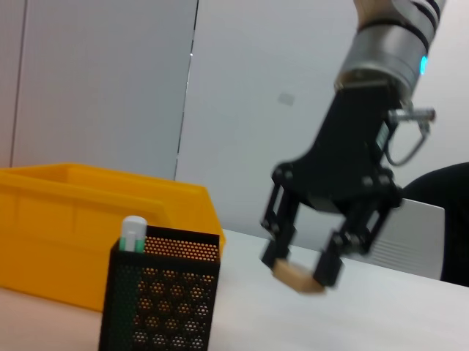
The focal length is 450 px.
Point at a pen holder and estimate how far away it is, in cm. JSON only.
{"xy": [162, 288], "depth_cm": 28.2}
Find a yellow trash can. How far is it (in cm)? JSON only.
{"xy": [64, 211], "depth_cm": 42.6}
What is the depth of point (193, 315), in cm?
28.6
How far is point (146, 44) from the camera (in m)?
0.738
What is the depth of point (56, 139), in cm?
58.4
